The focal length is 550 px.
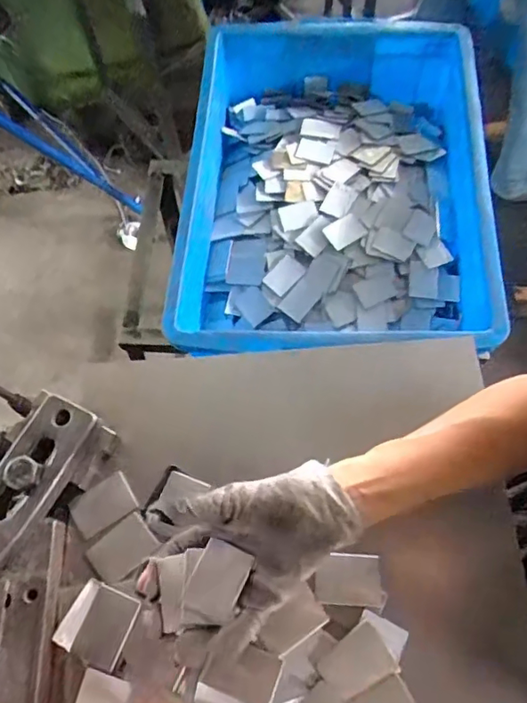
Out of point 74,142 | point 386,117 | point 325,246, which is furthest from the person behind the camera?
point 74,142

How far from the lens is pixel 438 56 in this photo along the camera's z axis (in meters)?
0.763

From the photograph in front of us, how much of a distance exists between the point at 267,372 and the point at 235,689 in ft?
0.806

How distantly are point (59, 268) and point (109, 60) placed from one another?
580 mm

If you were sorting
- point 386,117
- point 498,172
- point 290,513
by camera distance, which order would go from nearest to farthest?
point 290,513, point 386,117, point 498,172

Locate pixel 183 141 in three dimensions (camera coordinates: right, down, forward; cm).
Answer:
(-18.4, -48.6, 127.5)

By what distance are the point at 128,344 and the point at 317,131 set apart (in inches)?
15.60

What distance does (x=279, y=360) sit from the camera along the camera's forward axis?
0.496 meters

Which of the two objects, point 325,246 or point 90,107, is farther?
point 90,107

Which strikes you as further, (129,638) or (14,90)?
(14,90)

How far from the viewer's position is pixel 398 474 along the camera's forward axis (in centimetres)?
38.5

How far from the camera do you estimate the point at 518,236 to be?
1533mm

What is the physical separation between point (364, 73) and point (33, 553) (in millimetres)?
722

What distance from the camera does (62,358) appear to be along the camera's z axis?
4.428ft

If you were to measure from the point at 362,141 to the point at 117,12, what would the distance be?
2.212 ft

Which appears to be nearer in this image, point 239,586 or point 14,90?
point 239,586

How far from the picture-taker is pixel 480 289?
2.013ft

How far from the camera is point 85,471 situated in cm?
44.4

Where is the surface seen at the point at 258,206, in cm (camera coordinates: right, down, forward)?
(-0.6, -19.0, 72.6)

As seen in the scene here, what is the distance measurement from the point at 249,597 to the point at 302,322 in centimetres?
36.3

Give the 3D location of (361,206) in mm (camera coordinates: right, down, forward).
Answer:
(123, -181, 691)

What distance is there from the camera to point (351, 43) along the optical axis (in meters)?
0.770

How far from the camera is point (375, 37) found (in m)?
0.757
